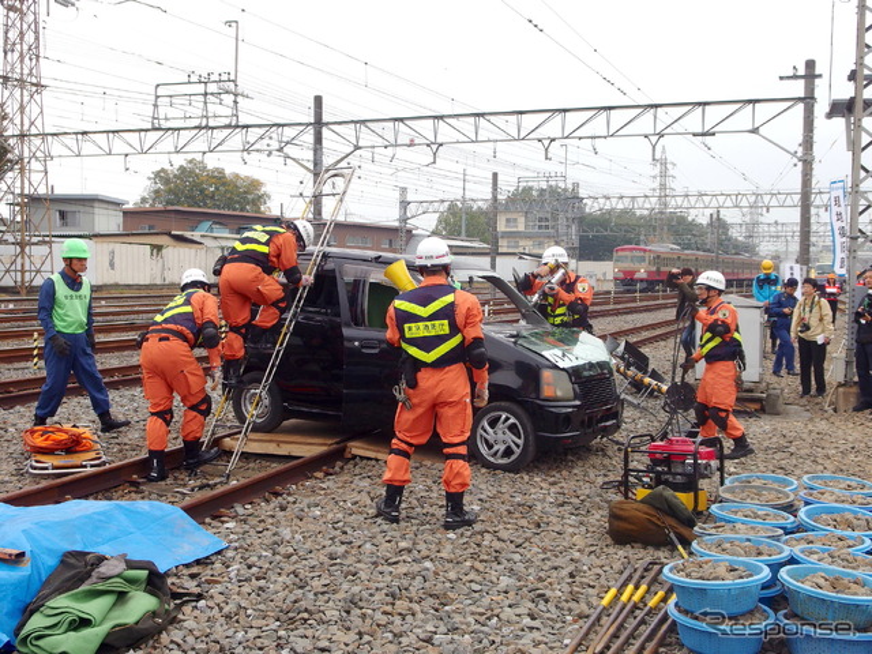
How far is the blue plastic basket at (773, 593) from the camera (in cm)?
427.0
